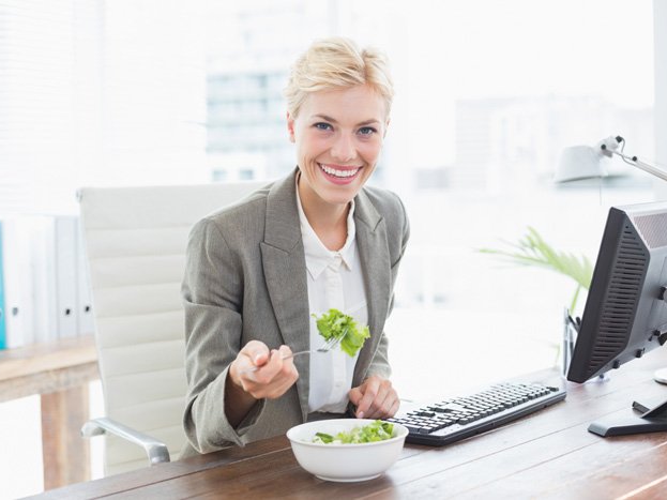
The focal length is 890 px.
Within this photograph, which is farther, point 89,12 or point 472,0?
point 472,0

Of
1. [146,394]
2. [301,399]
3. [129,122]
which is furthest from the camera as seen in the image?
[129,122]

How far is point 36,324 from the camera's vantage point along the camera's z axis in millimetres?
2963

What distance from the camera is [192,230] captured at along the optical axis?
5.75 ft

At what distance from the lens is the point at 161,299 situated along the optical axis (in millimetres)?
2156

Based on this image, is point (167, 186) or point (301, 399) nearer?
point (301, 399)

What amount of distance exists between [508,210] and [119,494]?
7.48 m

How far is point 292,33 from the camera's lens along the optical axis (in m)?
4.87

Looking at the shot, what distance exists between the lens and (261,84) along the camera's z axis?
5.39 meters

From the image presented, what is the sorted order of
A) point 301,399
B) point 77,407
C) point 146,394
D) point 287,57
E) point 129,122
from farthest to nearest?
point 287,57
point 129,122
point 77,407
point 146,394
point 301,399

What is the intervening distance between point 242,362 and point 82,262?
6.06ft

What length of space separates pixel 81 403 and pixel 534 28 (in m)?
3.31

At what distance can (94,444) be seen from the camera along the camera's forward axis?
3.15 metres

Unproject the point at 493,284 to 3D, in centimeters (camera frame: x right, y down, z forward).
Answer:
(123, 26, 686)

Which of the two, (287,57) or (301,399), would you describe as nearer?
(301,399)

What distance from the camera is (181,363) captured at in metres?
2.17

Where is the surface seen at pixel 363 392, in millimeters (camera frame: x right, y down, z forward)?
(58, 277, 1732)

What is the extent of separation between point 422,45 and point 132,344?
12.0 ft

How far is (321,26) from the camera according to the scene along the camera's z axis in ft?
15.3

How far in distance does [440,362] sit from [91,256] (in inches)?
130

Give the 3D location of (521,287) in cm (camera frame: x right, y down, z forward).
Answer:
(135, 27, 636)

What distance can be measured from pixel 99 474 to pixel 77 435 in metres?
0.32

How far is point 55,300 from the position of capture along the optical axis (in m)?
2.99
